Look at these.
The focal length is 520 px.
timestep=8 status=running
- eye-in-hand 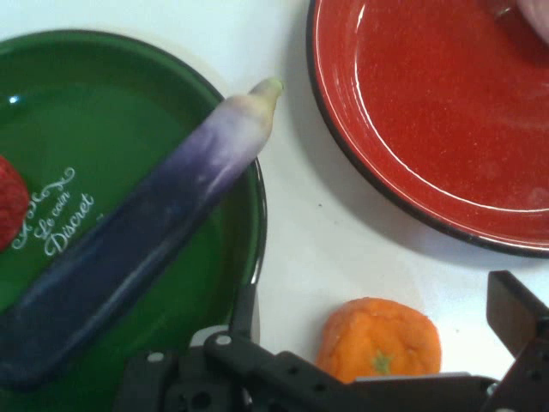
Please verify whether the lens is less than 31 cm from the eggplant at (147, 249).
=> yep
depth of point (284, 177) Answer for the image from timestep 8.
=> 29.8 cm
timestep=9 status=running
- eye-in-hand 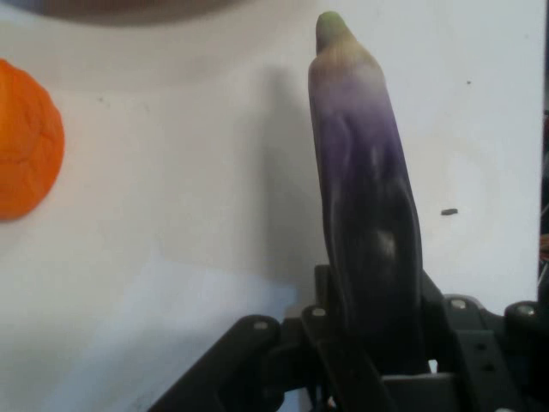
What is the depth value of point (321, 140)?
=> 15.1 cm
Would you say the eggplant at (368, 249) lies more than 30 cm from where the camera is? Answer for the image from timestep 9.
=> nope
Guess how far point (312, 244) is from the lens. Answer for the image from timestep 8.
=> 28.6 cm
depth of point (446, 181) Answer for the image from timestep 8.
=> 29.1 cm
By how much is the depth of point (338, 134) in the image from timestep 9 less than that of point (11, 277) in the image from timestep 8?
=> 13.2 cm
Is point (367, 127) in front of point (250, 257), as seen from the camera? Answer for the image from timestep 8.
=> nope
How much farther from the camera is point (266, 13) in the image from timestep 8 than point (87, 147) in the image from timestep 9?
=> 10.2 cm
